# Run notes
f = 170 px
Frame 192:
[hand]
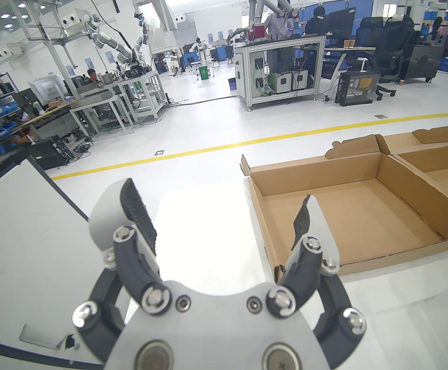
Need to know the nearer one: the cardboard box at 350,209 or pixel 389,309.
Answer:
Pixel 389,309.
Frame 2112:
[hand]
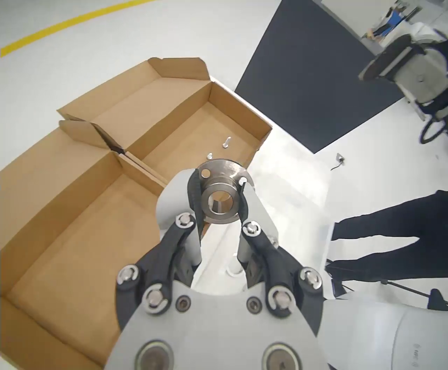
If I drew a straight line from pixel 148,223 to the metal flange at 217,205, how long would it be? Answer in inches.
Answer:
About 9.9 inches.
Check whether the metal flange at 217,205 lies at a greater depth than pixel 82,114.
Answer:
No.
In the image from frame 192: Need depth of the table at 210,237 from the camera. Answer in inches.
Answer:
About 13.9 inches.
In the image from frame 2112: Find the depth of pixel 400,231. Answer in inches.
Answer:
About 32.6 inches.
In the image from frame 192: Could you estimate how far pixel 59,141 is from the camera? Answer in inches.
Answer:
About 96.1 inches.
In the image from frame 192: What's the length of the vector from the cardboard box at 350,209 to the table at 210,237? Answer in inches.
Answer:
About 11.8 inches.
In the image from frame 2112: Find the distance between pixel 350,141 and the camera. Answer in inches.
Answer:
About 82.3 inches.
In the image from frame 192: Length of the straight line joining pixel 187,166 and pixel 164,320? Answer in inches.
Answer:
About 74.1 inches.
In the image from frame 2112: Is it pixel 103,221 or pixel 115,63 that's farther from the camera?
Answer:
Pixel 115,63.
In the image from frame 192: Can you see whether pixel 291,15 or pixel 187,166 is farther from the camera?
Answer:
Pixel 291,15.
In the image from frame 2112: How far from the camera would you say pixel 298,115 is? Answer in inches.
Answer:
About 42.3 inches.
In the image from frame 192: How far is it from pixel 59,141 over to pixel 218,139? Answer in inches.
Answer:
About 96.9 inches.
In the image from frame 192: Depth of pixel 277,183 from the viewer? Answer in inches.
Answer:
About 15.8 inches.
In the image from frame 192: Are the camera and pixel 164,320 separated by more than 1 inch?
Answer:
Yes.
